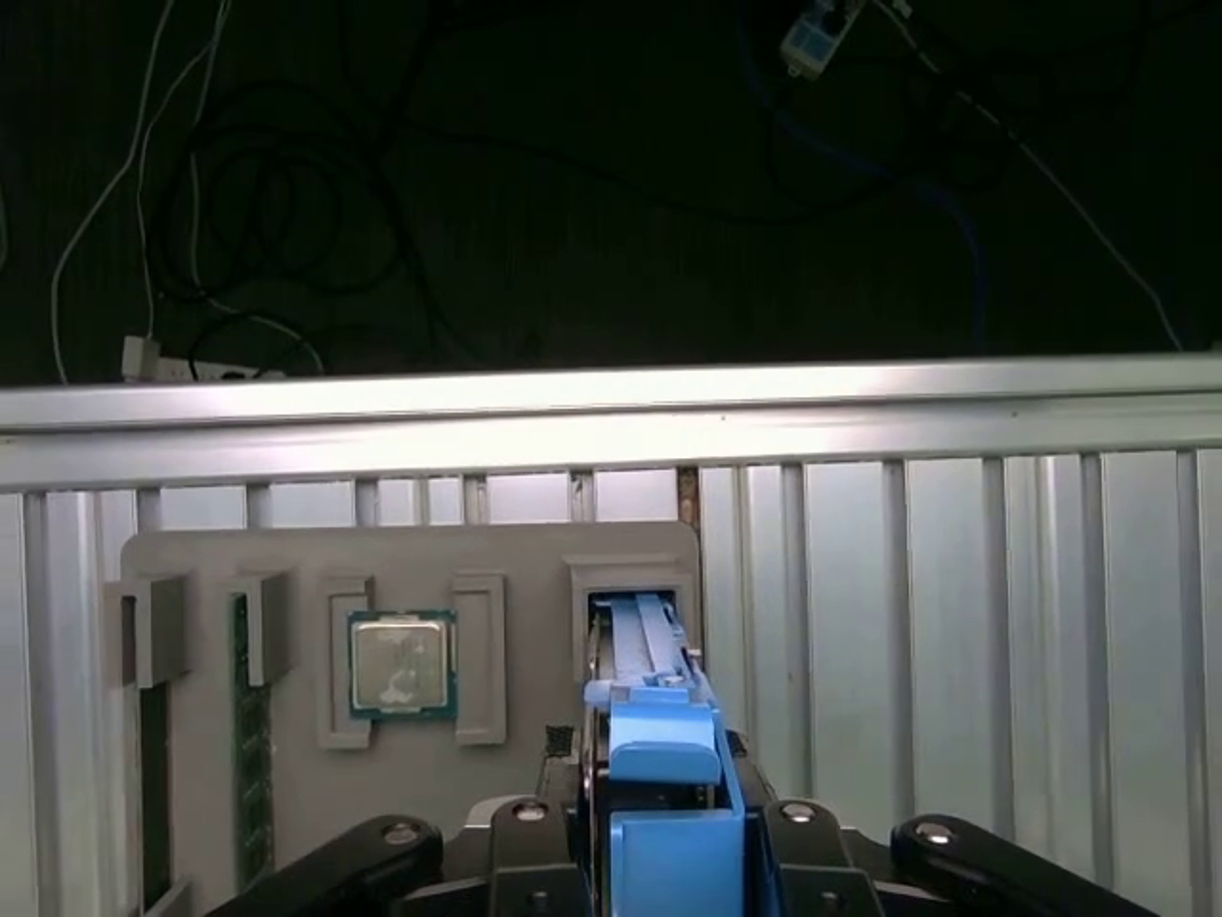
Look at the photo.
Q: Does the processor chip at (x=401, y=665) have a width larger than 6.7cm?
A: Nope
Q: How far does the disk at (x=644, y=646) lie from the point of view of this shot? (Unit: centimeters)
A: 19.0
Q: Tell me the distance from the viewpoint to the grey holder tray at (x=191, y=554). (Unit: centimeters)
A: 26.9
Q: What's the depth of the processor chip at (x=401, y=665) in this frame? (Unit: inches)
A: 10.2
